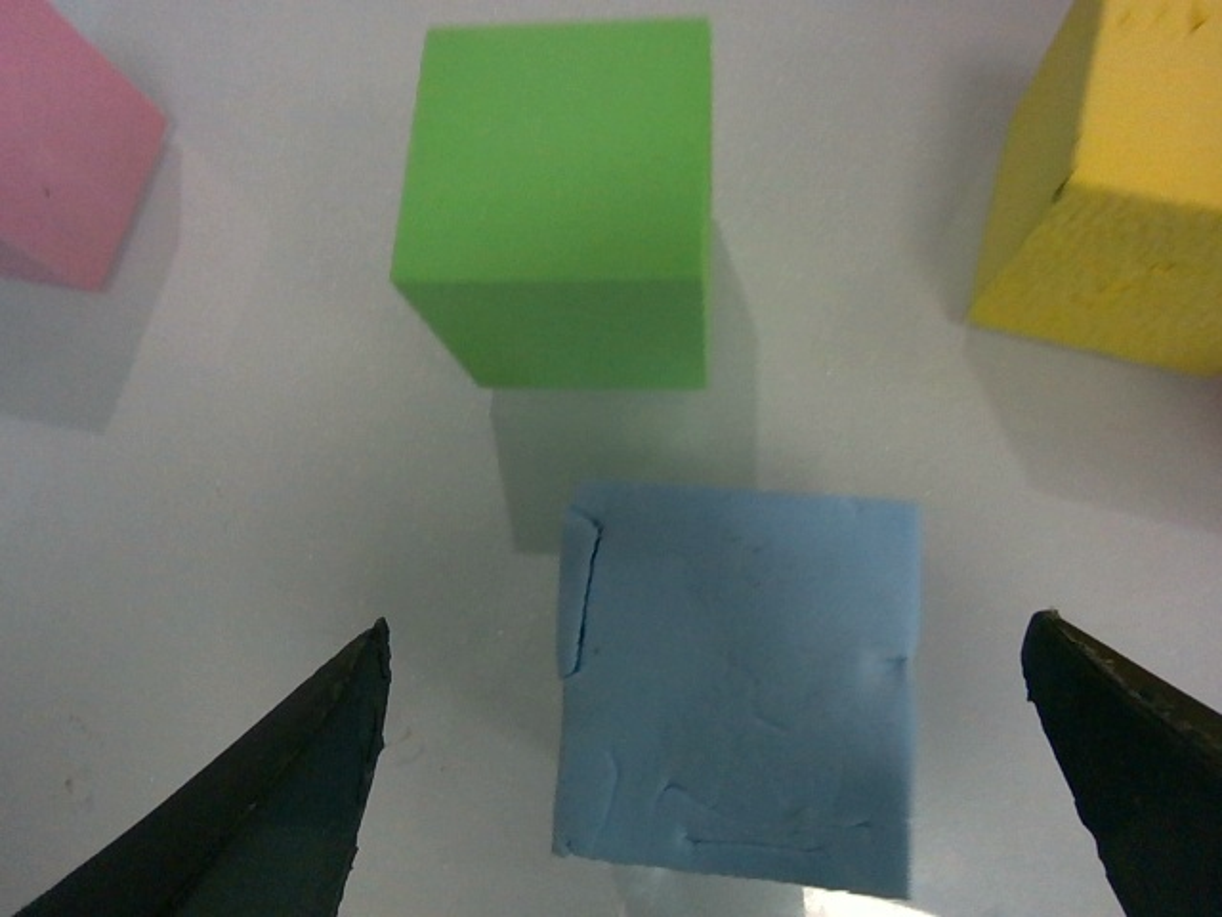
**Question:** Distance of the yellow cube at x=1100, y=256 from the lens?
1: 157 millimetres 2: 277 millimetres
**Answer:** 1: 157 millimetres

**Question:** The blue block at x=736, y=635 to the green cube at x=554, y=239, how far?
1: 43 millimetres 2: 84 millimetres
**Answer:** 2: 84 millimetres

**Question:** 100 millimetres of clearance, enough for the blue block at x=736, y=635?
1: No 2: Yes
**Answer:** 2: Yes

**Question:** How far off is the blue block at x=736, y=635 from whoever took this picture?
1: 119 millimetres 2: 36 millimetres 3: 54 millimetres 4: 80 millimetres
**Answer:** 1: 119 millimetres

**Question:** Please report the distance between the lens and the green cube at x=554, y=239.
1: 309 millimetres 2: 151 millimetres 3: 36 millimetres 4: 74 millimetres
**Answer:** 2: 151 millimetres

